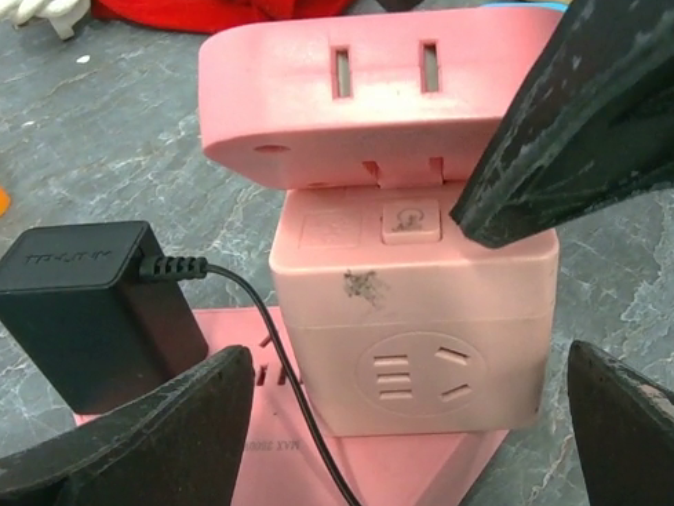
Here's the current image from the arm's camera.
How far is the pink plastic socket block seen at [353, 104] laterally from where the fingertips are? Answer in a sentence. The lateral shift required before the jaws line up with the pink plastic socket block seen at [353, 104] is 7 mm left.
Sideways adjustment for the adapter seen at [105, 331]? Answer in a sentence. Centering the tool tip on the adapter seen at [105, 331] calls for a sideways translation of 74 mm left.
